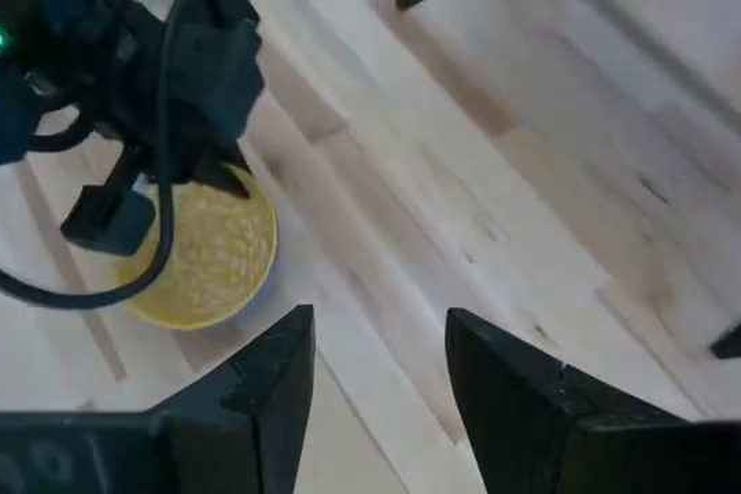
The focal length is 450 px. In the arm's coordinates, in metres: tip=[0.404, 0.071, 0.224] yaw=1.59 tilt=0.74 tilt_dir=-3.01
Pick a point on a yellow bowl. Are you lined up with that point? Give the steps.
Yellow bowl: at (205, 261)
Spot straight below the gripper: (387, 393)
Offset right in the image ≈ -0.140 m
Offset up in the image ≈ 0.099 m
Image right, in the arm's axes = (cos(yaw), sin(yaw)) = (cos(1.59), sin(1.59)) = (-0.019, 1.000)
Image up, in the arm's axes = (-sin(yaw), cos(yaw)) = (-1.000, -0.019)
Move = offset right · image right + offset up · image up = -0.140 · (-0.019, 1.000) + 0.099 · (-1.000, -0.019) = (-0.096, -0.142) m
Target = tip + move = (0.404, 0.071) + (-0.096, -0.142) = (0.308, -0.071) m
Length of the move = √((-0.096)² + (-0.142)²) = 0.171 m
Lined up (within 0.02 m)? 0.171 ≥ 0.02, so no
